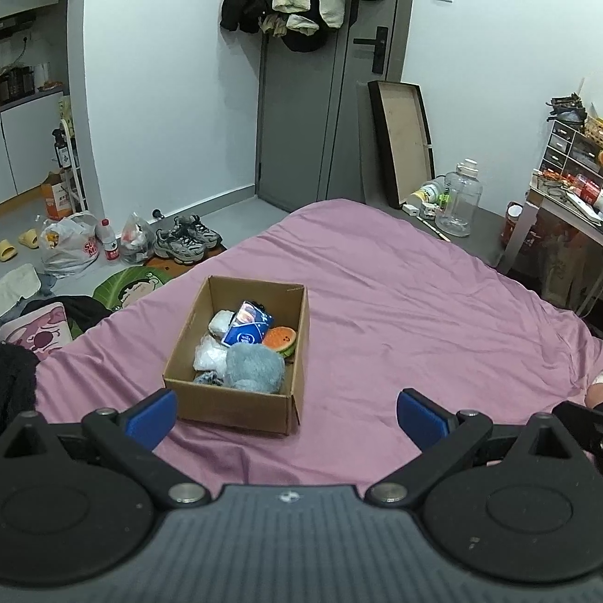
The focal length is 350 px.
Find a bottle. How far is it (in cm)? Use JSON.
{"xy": [455, 214], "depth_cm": 88.5}
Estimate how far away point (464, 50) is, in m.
0.835
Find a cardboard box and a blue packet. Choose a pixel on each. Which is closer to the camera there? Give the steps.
Cardboard box: at (277, 413), depth: about 37.9 cm
Blue packet: at (249, 325), depth: about 49.5 cm
Comparison: 37.9 < 49.5
Answer: cardboard box
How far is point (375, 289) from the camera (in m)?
0.645
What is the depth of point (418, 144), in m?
1.097
